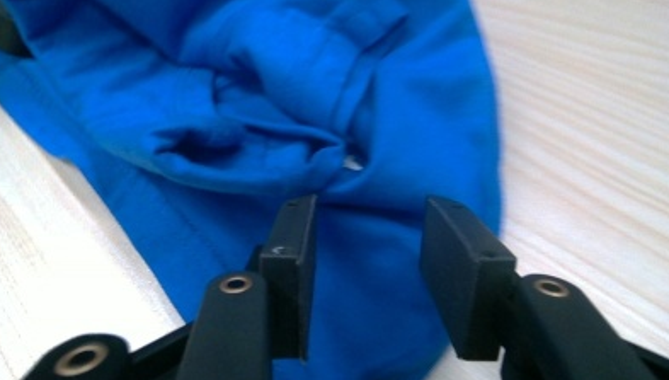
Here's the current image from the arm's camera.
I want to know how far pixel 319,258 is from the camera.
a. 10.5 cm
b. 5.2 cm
a

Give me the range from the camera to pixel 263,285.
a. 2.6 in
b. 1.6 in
a

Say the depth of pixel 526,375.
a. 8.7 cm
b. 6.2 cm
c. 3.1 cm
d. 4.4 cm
b

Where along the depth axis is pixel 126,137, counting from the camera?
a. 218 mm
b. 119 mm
b

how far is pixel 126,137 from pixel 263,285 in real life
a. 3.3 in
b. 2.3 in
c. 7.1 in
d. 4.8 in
a

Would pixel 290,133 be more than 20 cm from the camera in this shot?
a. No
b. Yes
a

